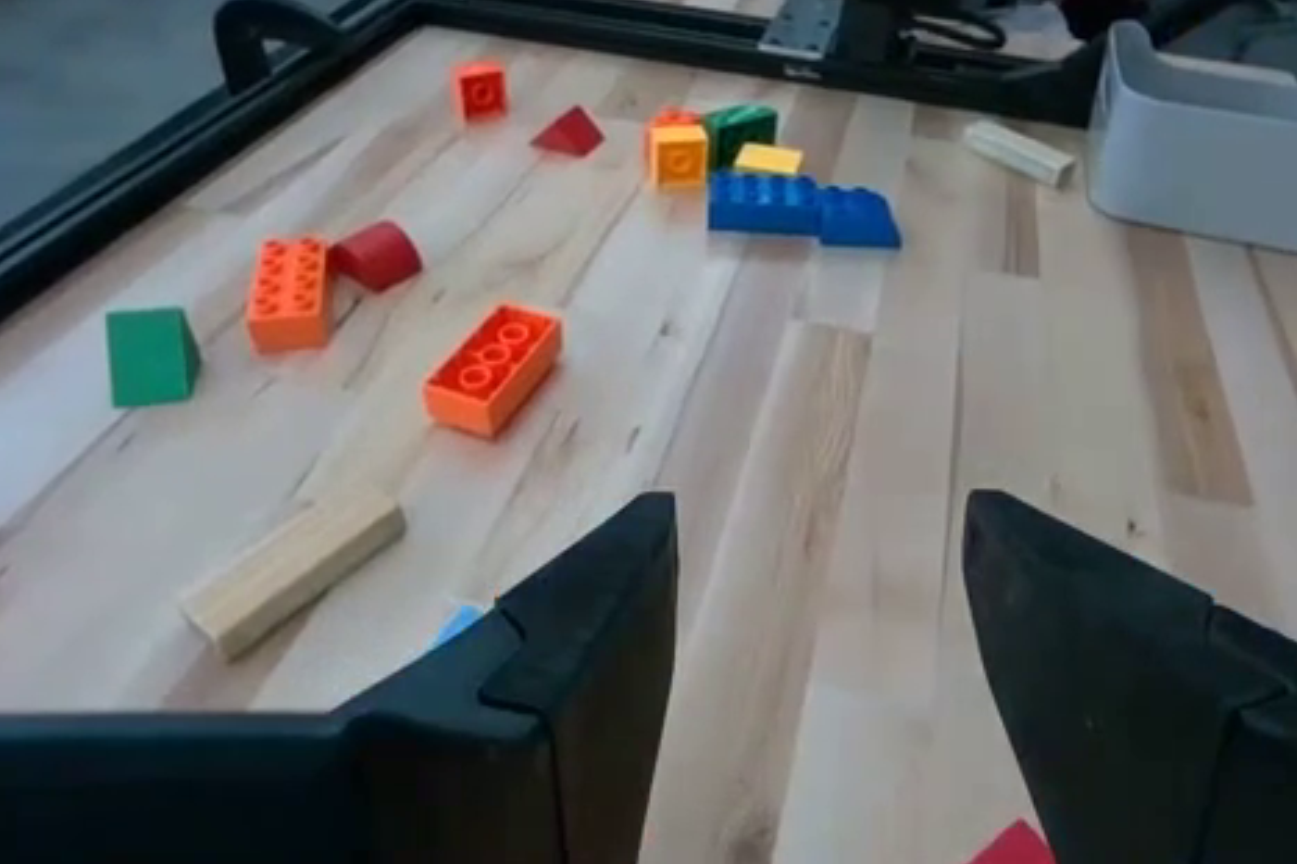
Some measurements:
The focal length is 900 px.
Width of the orange block at (490, 376) please. -> 3.8 centimeters.
Tell me how far into the scene the orange block at (490, 376) sits, measured from the camera. -> 38.4 centimeters.
How far is the yellow block at (762, 159) from where the picture was taken? -> 55.1 centimeters.
For this image, determine the depth of the red block at (373, 256). -> 45.5 centimeters.
